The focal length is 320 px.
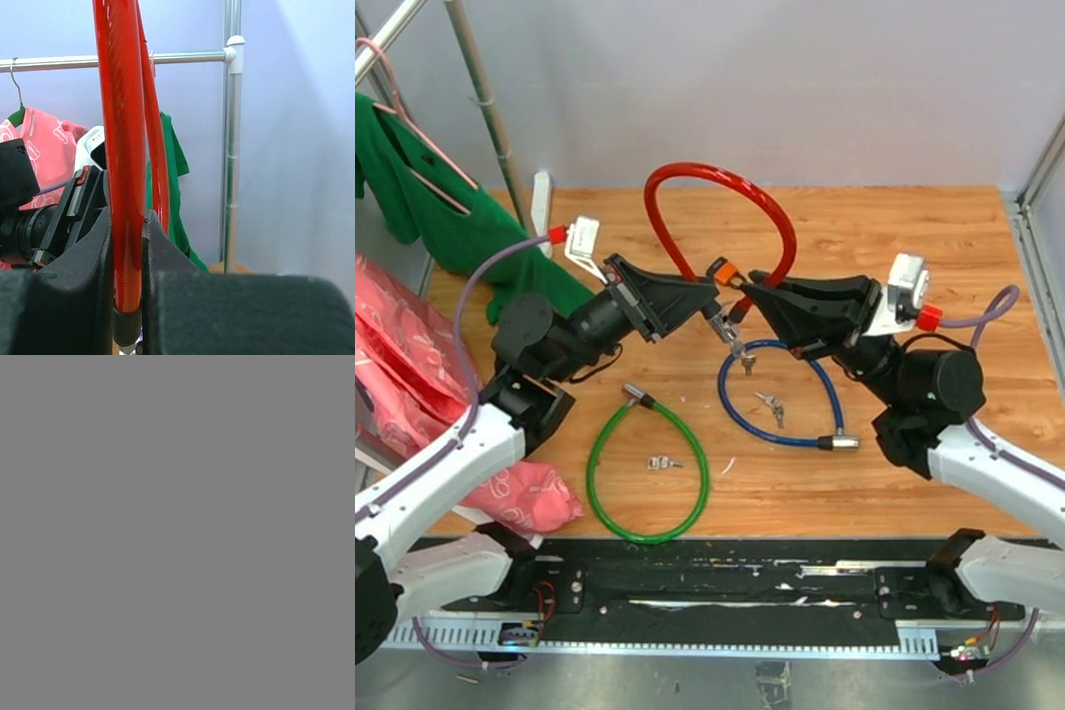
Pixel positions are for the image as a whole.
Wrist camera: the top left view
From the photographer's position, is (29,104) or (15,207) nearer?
(15,207)

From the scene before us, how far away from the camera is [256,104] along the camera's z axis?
0.852 metres

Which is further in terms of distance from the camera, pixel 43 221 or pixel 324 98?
pixel 324 98

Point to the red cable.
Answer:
(125, 148)

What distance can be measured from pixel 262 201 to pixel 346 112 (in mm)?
307

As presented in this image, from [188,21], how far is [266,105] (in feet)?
0.932

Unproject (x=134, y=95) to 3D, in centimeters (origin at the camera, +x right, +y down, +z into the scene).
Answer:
(-1.2, -2.3, 8.9)

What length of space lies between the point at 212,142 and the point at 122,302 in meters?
0.808

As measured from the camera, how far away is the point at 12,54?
0.626m

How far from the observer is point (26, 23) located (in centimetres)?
62.5

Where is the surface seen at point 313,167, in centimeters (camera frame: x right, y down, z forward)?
(29.3, -2.2, 72.4)

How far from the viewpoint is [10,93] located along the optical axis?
63.7 centimetres

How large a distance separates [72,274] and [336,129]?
2.291ft

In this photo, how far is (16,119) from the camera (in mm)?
499

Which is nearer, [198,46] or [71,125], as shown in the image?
[71,125]

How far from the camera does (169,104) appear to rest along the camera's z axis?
32.34 inches

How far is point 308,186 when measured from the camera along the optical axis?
2.423 ft

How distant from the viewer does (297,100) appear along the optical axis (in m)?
0.740
